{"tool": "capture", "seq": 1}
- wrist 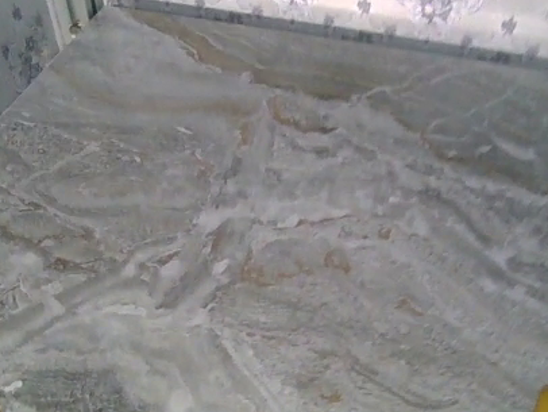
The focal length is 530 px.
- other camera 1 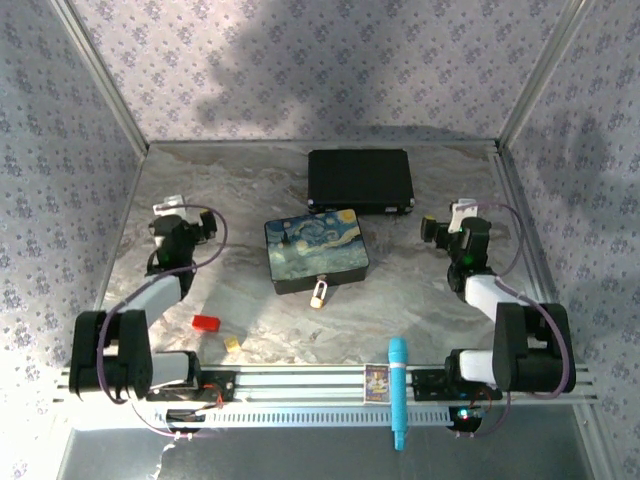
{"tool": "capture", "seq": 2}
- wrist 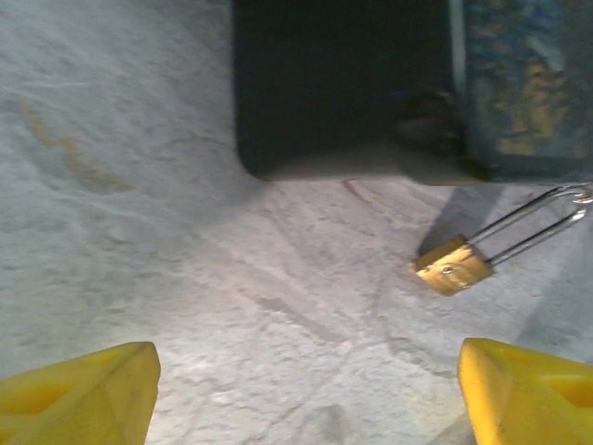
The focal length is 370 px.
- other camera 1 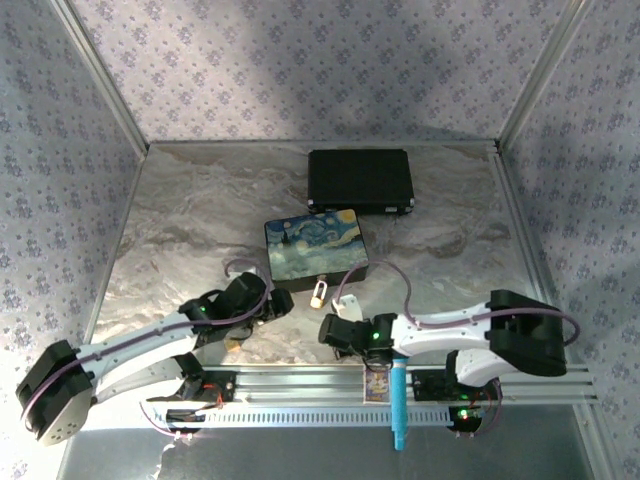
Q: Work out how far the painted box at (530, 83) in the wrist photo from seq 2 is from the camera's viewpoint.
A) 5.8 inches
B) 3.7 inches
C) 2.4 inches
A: C)
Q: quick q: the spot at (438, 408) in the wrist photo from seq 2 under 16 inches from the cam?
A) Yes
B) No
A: A)
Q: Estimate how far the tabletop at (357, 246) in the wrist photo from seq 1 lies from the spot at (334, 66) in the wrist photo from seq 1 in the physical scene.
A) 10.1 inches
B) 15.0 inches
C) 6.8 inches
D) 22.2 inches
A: C)
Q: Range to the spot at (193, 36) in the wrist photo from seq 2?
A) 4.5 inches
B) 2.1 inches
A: A)
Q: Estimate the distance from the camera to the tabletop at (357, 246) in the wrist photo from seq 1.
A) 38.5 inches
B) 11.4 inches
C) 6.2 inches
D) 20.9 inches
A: B)
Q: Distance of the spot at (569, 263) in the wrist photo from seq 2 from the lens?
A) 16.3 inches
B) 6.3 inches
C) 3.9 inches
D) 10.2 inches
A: D)
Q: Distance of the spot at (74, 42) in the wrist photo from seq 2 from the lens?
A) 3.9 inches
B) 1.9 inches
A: A)
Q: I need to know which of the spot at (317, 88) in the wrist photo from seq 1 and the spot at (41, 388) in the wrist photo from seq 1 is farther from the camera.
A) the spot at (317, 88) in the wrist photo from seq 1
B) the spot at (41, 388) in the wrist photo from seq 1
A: A)
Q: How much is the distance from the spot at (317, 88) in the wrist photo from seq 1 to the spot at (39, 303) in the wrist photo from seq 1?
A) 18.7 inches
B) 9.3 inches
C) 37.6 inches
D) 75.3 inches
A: B)
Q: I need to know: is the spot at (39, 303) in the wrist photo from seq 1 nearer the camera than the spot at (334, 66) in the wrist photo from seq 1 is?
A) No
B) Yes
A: B)
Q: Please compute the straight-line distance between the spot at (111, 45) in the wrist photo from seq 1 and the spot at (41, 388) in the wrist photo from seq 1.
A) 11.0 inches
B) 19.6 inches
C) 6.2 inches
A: A)
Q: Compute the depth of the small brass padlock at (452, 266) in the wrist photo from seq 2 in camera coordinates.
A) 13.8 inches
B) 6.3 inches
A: B)
